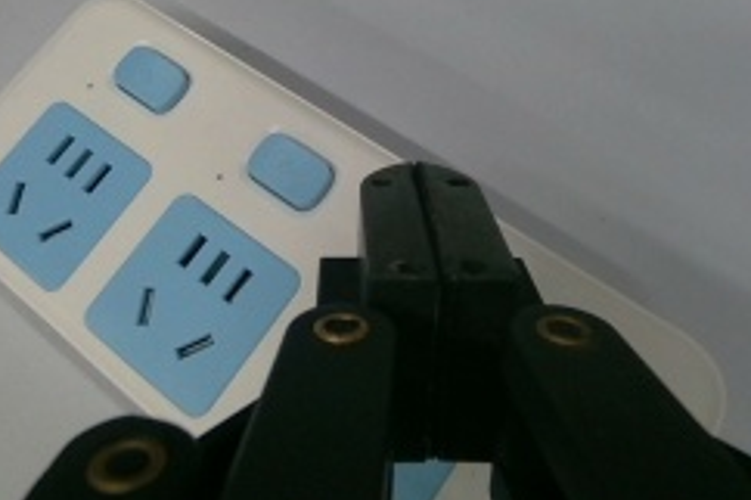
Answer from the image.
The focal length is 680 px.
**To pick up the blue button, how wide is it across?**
1.2 centimeters.

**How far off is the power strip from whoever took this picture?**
14.4 centimeters.

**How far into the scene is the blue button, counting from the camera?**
14.0 centimeters.

